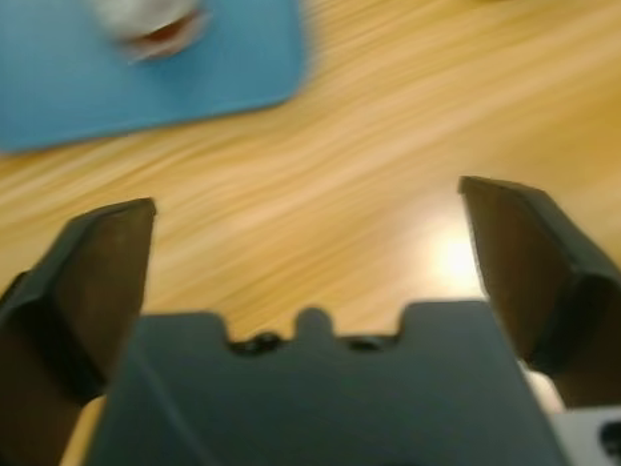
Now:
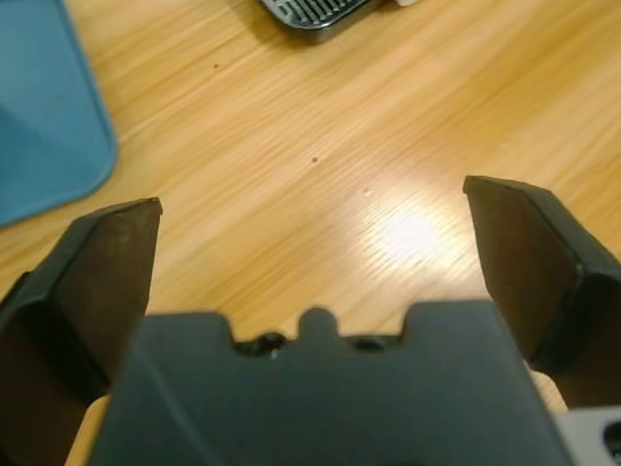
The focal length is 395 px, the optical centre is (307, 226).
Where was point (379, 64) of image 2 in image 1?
[573, 25]
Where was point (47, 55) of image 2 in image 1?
out of view
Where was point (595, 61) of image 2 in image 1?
out of view
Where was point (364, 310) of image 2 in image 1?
hidden
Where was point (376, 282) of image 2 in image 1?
hidden
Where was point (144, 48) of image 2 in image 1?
out of view
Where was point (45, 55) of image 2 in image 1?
out of view
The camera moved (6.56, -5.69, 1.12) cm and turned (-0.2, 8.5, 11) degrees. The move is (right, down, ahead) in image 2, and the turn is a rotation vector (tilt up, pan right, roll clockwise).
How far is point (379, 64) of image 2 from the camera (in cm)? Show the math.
Same point in image 1: (573, 25)
Lens distortion: small
With the camera's turn undone = (573, 25) rotated by (0.2, -8.5, -11) degrees = (457, 0)
Disparity in x = 457 - 379 = 78 px
Pixels from centre = 457 - 307 = 150 px
Depth = (focal length * move right - pixels from centre * move ahead) / disparity = (395 * 6.56 - 150 * 1.12) / 78 = (2591.2 - 168) / 78 = 2423.2 / 78 = 31.1 cm
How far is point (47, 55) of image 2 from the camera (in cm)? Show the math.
Same point in image 1: out of view, so can't triangulate
Depth by eye ≈ 26.7 cm
